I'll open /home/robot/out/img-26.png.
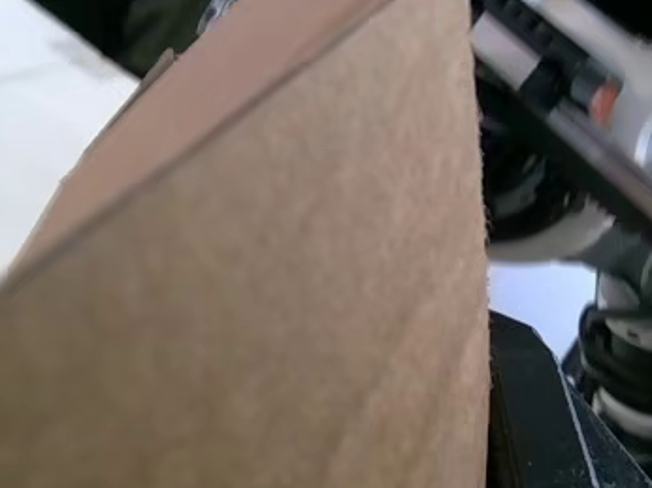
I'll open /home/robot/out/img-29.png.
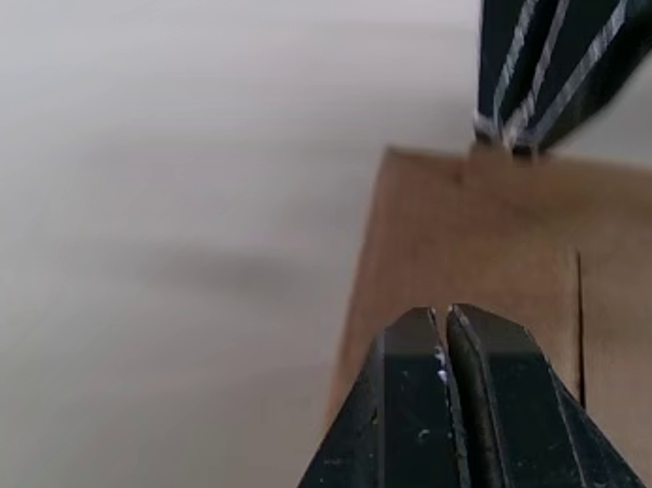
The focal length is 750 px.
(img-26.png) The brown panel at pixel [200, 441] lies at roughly 2.0 inches from the camera.
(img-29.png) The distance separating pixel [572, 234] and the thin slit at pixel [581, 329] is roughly 0.7 inches.
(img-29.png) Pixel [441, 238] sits 4.6 inches from the camera.
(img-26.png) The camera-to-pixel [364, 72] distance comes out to 2.3 inches.
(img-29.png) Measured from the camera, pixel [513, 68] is 3.8 inches away.
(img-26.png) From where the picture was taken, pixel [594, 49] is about 6.3 inches away.
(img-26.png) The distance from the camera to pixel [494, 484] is 2.5 inches.
